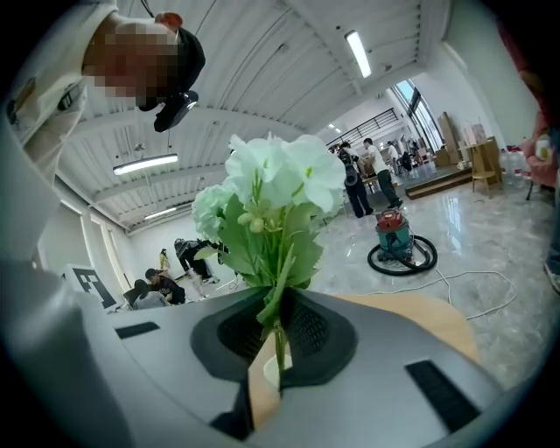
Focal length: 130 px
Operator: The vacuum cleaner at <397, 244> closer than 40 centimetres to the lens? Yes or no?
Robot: No
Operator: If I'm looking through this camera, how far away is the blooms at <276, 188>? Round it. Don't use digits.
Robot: Ten centimetres
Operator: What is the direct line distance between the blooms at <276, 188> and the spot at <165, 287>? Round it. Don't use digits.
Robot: Two hundred seventy-eight centimetres
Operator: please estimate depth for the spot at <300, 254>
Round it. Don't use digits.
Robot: Eleven centimetres
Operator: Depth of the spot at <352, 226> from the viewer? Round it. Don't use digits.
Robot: Two hundred forty-five centimetres
